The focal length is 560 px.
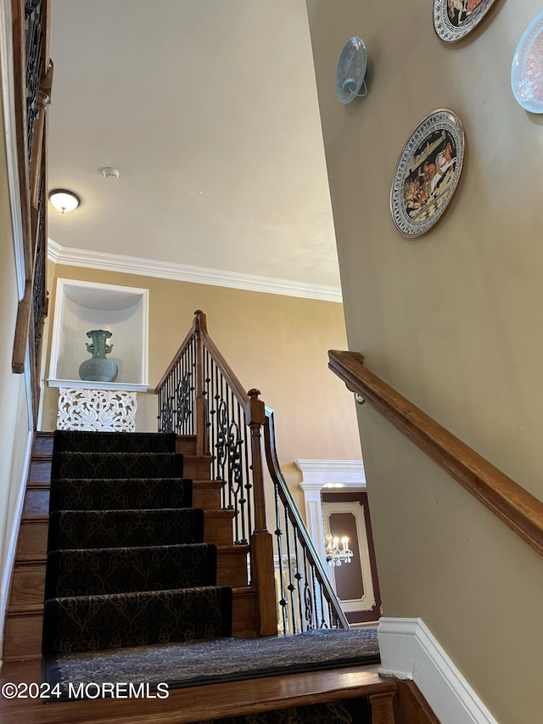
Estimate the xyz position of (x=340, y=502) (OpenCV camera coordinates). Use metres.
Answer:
(0.87, 1.76, 6.99)

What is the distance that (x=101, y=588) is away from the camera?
108 inches

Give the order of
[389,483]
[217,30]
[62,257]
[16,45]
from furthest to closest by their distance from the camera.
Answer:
1. [62,257]
2. [217,30]
3. [389,483]
4. [16,45]

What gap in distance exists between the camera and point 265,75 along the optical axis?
13.3ft

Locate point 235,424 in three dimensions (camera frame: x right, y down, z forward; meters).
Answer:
(-0.23, 0.40, 3.57)

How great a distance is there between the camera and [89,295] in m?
6.22

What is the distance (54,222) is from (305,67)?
301 centimetres

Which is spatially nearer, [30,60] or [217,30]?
[30,60]

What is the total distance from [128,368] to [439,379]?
16.9ft

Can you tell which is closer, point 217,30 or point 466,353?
point 466,353

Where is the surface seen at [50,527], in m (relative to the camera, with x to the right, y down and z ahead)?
(-1.20, 0.90, 3.02)

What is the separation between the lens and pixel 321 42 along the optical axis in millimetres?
2402

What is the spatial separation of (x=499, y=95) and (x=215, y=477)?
3.15 metres

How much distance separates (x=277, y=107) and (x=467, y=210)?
10.8 feet

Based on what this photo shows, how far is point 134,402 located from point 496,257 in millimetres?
4965

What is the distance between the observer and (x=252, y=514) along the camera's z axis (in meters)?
5.29

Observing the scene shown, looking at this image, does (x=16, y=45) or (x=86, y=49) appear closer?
(x=16, y=45)

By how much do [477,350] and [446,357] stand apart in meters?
0.12

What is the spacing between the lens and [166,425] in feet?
18.0

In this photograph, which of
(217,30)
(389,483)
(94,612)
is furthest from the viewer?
(217,30)

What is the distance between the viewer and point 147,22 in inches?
141

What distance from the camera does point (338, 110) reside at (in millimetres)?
2201

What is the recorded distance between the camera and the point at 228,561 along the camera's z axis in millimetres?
2971
